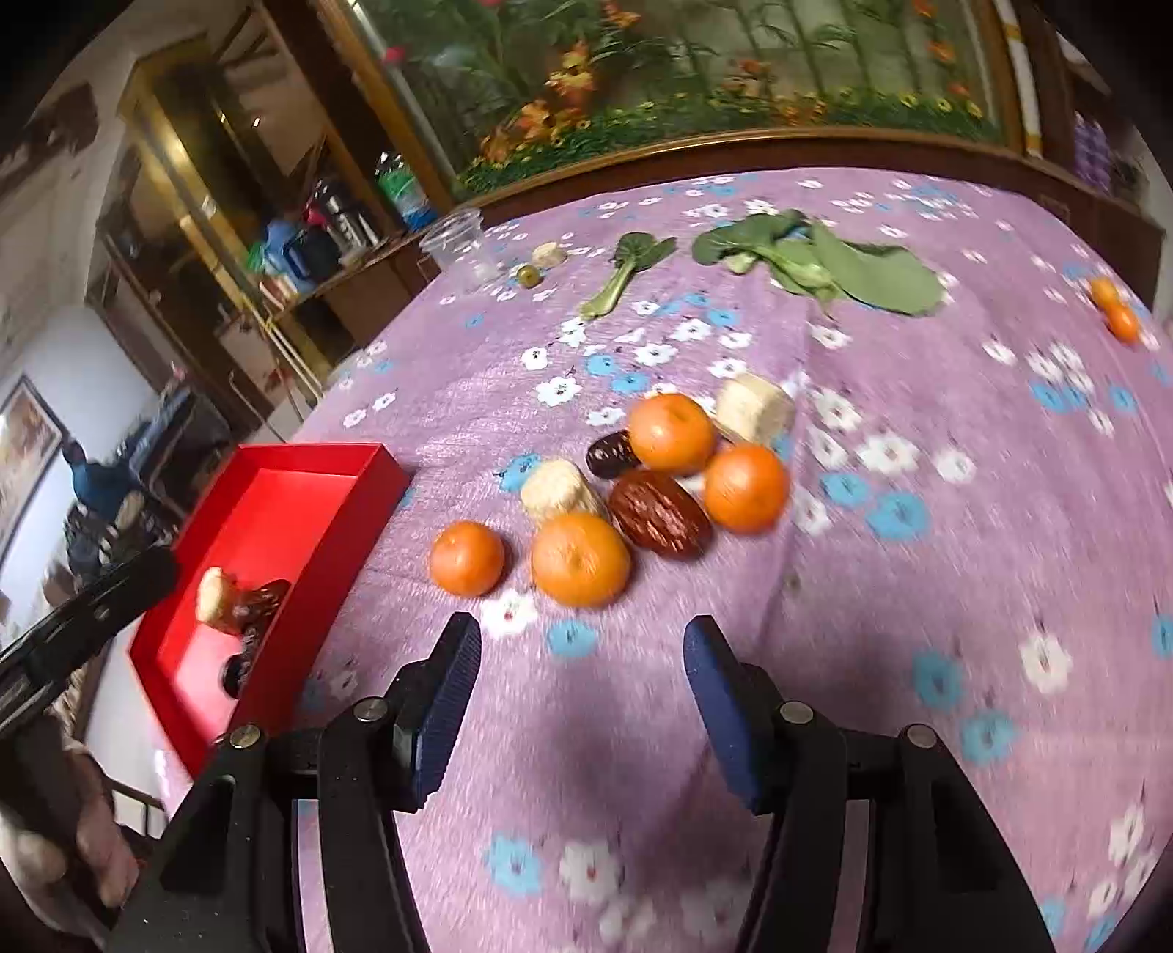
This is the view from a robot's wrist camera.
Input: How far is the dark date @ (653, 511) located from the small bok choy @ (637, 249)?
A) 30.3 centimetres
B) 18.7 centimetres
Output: A
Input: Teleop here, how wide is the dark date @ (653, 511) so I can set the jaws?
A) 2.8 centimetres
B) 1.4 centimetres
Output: A
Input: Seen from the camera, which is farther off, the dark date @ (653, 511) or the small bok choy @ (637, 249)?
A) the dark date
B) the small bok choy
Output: B
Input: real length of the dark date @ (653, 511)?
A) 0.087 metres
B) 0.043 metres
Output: B
